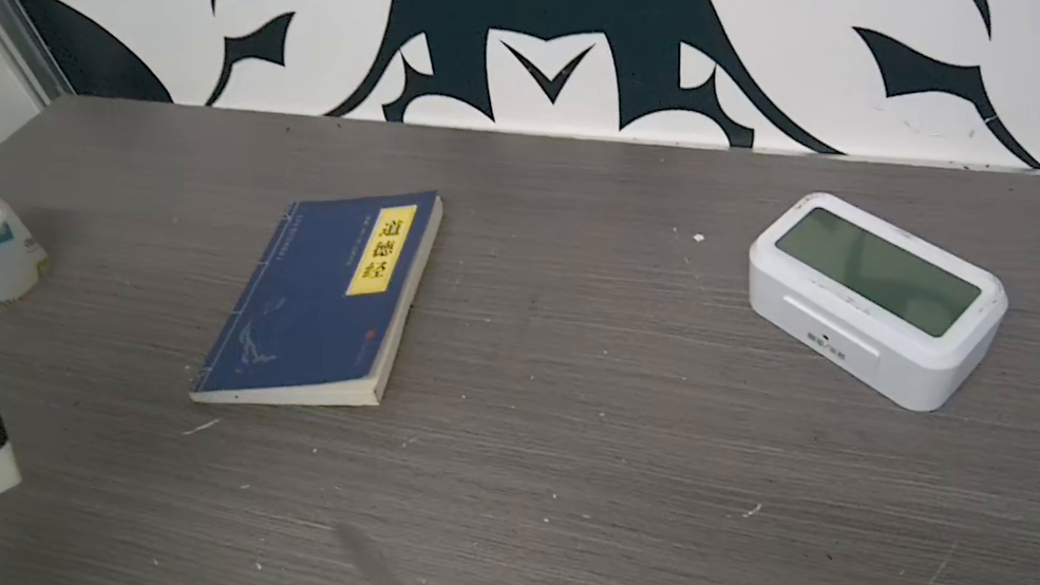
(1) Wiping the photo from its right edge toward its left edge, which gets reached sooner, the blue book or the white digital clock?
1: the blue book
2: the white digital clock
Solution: 2
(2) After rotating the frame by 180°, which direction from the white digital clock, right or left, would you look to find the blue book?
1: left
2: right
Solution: 2
